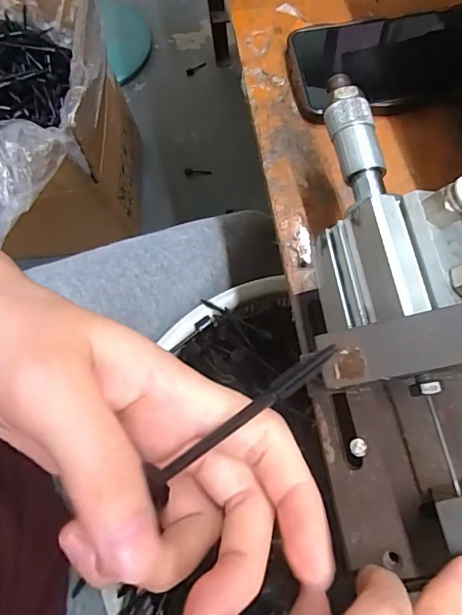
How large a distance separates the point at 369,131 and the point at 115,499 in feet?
0.610

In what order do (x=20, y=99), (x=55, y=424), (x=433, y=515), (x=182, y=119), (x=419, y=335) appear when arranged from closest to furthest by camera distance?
1. (x=55, y=424)
2. (x=419, y=335)
3. (x=433, y=515)
4. (x=20, y=99)
5. (x=182, y=119)

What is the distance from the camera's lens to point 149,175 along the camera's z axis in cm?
109.1

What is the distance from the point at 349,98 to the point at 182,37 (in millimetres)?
1178

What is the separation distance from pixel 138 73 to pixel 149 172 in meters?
0.296

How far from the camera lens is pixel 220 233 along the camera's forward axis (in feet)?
1.605

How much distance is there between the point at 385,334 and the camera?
16.5cm

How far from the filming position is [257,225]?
513 mm

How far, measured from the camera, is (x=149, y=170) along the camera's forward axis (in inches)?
42.86

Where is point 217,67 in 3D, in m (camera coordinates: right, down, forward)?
(-0.037, -0.664, 1.162)

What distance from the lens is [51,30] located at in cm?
75.7

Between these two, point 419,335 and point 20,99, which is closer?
point 419,335

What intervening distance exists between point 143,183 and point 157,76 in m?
0.324

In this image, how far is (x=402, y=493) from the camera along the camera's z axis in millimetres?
219

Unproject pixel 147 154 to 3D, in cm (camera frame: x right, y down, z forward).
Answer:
(-20.3, -38.7, 109.5)

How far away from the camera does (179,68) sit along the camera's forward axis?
116.7 centimetres

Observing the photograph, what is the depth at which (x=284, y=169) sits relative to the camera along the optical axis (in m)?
0.290

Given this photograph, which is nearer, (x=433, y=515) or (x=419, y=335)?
(x=419, y=335)

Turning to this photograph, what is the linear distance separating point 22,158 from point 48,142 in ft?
0.128

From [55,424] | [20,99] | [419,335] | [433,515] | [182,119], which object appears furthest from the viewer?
[182,119]

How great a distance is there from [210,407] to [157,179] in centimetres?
101.7

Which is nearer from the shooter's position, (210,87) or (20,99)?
(20,99)

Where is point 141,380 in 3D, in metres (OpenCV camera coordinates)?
(-0.027, 0.020, 0.152)
